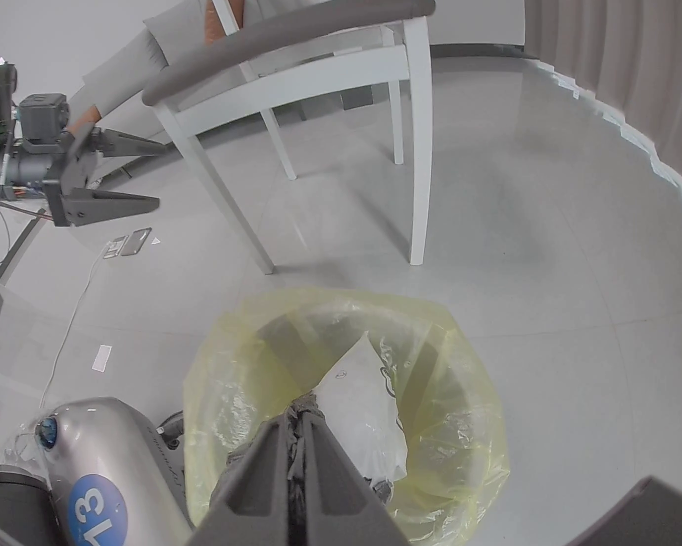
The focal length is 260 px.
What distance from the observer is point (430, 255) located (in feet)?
1.76

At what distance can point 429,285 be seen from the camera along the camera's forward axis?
496 millimetres

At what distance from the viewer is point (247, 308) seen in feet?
0.79

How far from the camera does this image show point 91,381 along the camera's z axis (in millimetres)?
481

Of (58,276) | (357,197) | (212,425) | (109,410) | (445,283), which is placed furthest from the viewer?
(58,276)

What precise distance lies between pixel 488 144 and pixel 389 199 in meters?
0.41

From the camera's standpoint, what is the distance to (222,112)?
287 millimetres

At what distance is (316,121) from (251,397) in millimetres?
1144

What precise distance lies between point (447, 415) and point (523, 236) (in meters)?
0.51

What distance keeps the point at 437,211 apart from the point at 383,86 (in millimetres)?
956

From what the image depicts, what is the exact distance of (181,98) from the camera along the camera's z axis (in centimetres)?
26.3

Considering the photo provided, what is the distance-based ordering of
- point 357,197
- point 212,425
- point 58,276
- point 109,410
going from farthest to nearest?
point 58,276
point 357,197
point 109,410
point 212,425

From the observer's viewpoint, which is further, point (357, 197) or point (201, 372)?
point (357, 197)

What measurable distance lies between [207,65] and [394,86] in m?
0.50

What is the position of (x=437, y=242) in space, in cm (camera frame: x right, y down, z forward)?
(21.0, -6.5, 55.1)

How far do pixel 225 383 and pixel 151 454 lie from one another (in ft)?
0.49

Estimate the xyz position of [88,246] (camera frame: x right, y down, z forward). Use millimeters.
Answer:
(-1270, -158, 919)

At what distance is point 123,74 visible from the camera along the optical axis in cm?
103.9

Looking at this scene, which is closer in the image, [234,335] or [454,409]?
[454,409]

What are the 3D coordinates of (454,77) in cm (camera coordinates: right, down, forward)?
(61.9, -98.7, 111.2)

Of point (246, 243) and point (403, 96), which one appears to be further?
point (403, 96)

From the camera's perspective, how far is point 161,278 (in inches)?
25.97

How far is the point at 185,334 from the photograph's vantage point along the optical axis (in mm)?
526
